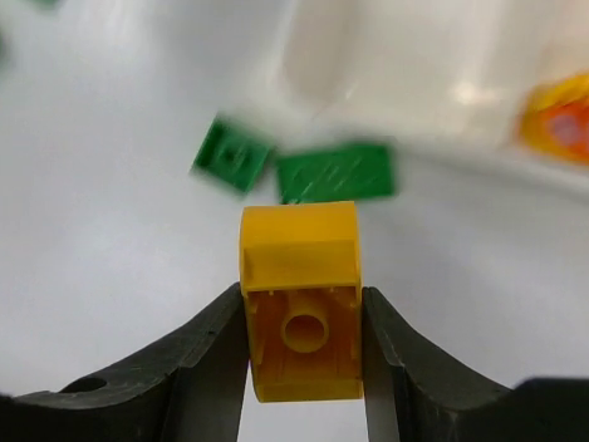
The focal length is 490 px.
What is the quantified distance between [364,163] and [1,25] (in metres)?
0.21

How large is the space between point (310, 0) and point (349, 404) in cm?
23.1

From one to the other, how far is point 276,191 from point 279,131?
33 mm

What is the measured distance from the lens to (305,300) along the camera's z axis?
0.13 meters

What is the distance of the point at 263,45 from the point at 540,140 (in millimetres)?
148

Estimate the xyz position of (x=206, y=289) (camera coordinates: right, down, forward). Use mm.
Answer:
(-51, 40, 292)

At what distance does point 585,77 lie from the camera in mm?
220

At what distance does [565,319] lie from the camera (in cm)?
27.3

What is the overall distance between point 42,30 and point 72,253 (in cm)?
12.3

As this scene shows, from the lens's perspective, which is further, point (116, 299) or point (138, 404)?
point (116, 299)

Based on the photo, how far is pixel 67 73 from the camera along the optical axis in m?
0.28

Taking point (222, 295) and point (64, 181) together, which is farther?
point (64, 181)

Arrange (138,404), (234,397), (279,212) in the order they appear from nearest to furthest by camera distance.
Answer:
1. (138,404)
2. (234,397)
3. (279,212)

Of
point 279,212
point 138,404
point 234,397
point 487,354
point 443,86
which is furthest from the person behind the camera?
point 487,354

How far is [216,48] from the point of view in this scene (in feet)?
0.87

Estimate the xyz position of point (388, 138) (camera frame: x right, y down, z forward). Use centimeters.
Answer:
(5.1, -4.4, 26.5)

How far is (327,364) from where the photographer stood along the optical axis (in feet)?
0.45

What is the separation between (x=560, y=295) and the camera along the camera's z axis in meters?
0.27

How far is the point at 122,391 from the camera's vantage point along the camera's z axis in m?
0.07

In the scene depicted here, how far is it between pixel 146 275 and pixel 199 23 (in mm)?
144

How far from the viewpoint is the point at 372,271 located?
0.918 ft

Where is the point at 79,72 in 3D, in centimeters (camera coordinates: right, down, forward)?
(-11.7, -8.1, 27.6)
